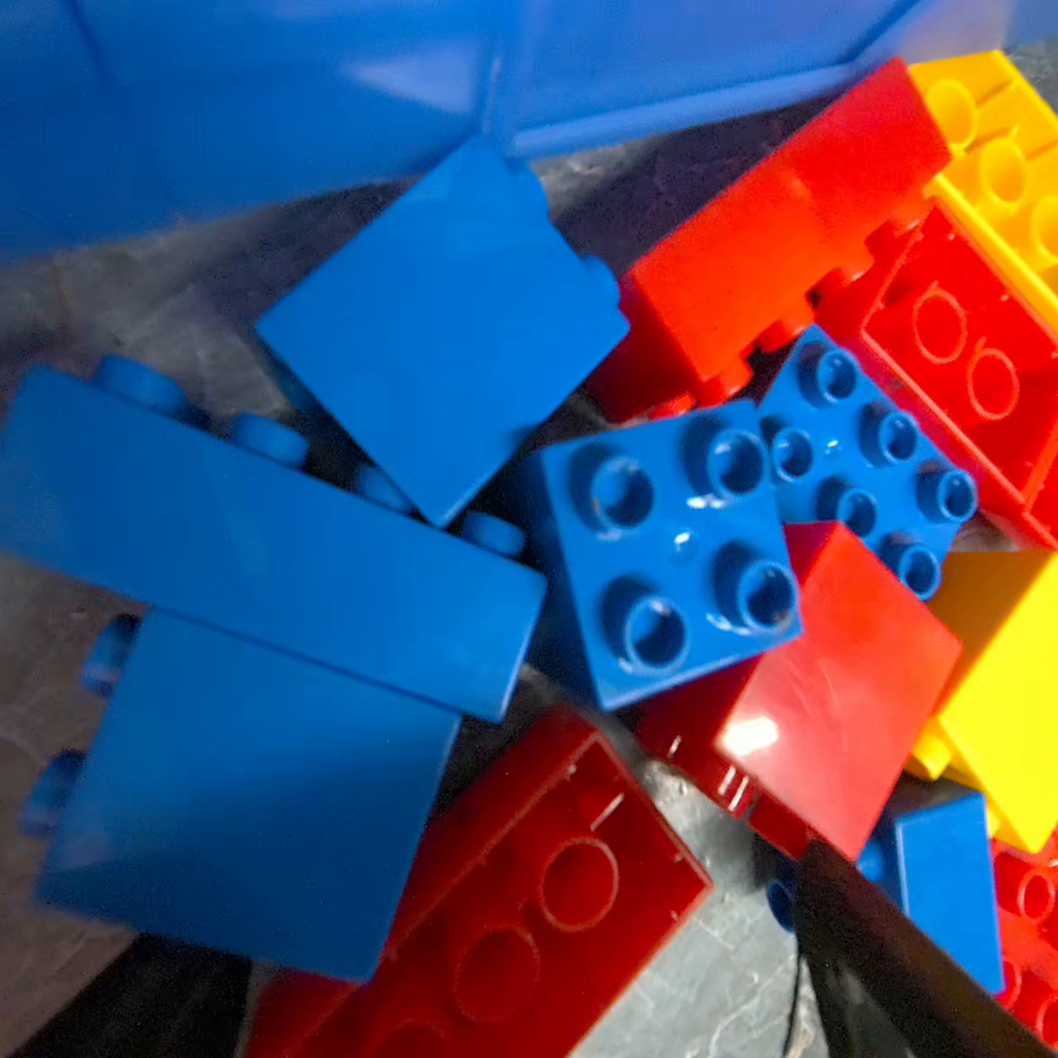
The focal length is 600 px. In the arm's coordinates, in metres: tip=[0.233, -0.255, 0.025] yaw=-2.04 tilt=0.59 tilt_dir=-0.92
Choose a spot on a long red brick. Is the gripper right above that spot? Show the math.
Long red brick: pixel (511, 913)
Spot straight below the gripper: (527, 872)
Offset right in the image ~ -0.004 m
Offset up in the image ~ -0.002 m
Image right, in the arm's axes = (cos(yaw), sin(yaw)) = (cos(-2.04), sin(-2.04)) = (-0.452, -0.892)
Image up, in the arm's axes = (-sin(yaw), cos(yaw)) = (0.892, -0.452)
Move = offset right * image right + offset up * image up = -0.004 * (-0.452, -0.892) + (-0.002) * (0.892, -0.452) = (0.000, 0.004) m
New position = tip + move = (0.233, -0.255) + (0.000, 0.004) = (0.233, -0.251) m
Length of the move = sqrt(0.000**2 + 0.004**2) = 0.004 m
Lined up (within 0.02 m)? 0.004 < 0.02, so yes
